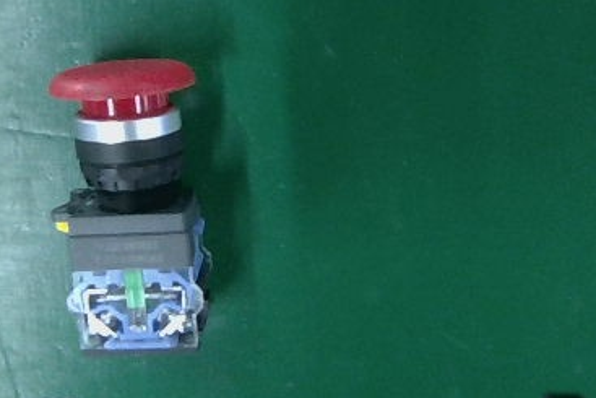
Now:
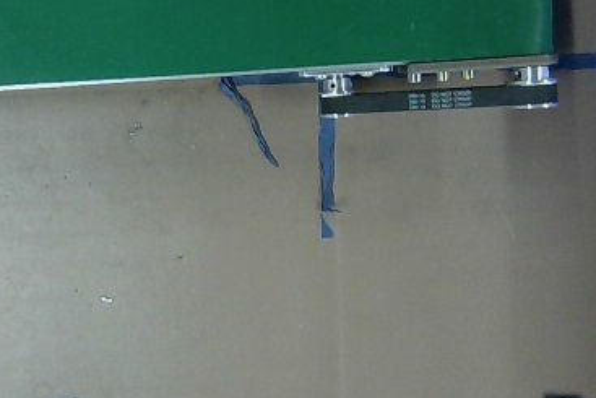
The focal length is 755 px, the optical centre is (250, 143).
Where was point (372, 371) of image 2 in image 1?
out of view
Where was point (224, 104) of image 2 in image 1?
hidden
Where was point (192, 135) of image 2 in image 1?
out of view
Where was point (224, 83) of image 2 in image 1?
hidden
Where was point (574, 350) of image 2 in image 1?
out of view
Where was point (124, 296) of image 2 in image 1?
out of view
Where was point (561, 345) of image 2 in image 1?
out of view
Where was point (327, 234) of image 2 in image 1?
out of view
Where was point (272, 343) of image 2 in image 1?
out of view
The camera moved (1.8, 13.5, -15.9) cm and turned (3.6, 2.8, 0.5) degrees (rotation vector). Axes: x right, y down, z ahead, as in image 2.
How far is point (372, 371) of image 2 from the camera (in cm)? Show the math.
Same point in image 1: out of view, so can't triangulate
Depth by eye ~ 48.2 cm
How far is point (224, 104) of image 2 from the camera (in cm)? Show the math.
Same point in image 1: hidden, so can't triangulate
Depth by eye ~ 46.4 cm
